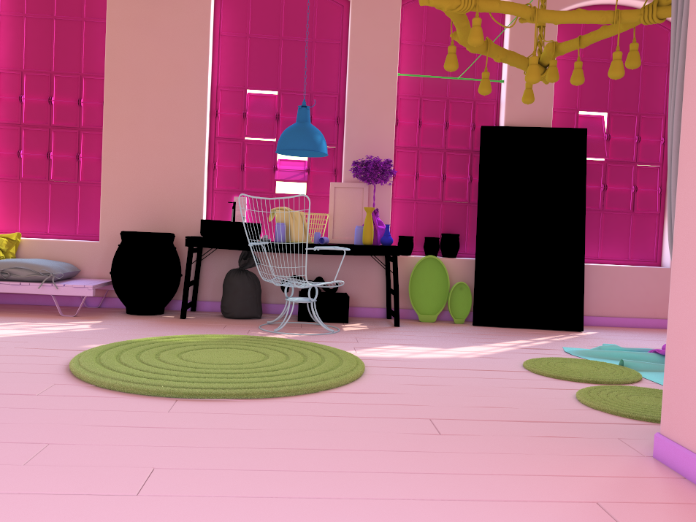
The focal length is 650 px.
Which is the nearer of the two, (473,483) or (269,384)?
(473,483)

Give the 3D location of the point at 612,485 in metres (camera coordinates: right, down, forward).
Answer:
(1.00, 0.85, 2.45)

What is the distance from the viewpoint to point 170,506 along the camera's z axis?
6.88ft

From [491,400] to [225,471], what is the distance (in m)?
1.81

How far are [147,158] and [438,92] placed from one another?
3.31 metres

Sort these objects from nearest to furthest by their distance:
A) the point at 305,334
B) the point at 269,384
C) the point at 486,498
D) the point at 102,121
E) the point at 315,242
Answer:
the point at 486,498
the point at 269,384
the point at 305,334
the point at 315,242
the point at 102,121

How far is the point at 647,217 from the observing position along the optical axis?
25.0ft

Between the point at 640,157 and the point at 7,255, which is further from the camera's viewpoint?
the point at 640,157

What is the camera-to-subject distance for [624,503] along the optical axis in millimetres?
2286

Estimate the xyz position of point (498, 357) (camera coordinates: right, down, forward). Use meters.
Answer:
(1.19, 0.76, 5.09)

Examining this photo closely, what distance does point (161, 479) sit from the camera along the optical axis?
2.32 m

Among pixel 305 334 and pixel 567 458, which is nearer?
pixel 567 458

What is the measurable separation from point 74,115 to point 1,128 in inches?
31.3

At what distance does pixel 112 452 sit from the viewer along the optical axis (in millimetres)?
2570

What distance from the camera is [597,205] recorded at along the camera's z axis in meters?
7.58

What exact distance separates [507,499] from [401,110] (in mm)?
5703

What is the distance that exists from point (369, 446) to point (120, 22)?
586cm

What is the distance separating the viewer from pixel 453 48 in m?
4.48

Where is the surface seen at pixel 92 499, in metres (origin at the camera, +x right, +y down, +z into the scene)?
(-0.84, 0.78, 2.13)

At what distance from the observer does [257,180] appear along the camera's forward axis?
23.9 ft

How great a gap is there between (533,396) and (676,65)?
197cm

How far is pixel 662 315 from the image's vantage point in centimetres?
746

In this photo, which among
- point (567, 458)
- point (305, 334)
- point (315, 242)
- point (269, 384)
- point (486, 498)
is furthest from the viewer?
point (315, 242)
